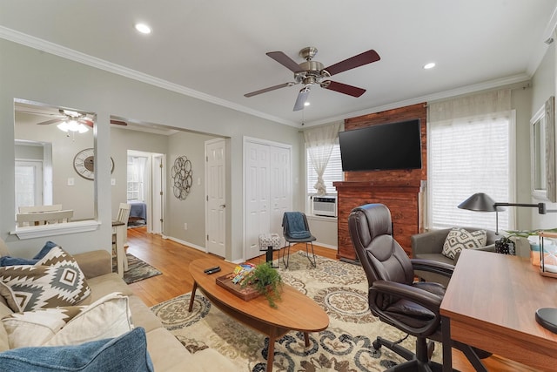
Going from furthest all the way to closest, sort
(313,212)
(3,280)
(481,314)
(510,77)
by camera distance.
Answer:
1. (313,212)
2. (510,77)
3. (3,280)
4. (481,314)

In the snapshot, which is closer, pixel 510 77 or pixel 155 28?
pixel 155 28

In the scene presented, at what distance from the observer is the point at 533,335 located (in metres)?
0.81

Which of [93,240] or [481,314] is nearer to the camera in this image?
[481,314]

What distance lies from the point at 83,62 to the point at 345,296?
3.76 m

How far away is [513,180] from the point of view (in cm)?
284

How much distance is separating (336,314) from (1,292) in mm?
2432

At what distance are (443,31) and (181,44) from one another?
2364 millimetres

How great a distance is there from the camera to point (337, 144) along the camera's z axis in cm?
457

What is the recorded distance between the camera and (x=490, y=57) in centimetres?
243

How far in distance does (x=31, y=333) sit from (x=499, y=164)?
14.2 feet

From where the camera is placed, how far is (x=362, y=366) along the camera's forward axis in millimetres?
1646

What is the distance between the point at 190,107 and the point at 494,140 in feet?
13.3

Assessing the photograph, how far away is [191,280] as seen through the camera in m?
3.15

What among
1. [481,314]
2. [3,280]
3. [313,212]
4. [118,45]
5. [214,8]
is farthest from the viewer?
[313,212]

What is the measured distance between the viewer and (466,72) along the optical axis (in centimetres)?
276

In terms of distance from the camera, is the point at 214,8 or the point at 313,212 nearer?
the point at 214,8

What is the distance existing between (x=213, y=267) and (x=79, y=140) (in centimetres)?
439

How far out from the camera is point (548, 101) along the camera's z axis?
199cm

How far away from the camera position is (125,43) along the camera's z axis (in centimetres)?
216

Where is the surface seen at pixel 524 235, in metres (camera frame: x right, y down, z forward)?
(1.75, 0.35, 1.65)

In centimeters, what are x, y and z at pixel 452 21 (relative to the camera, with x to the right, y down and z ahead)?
(142, -134, 189)

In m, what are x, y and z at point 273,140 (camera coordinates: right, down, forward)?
(-0.09, -0.89, 4.54)
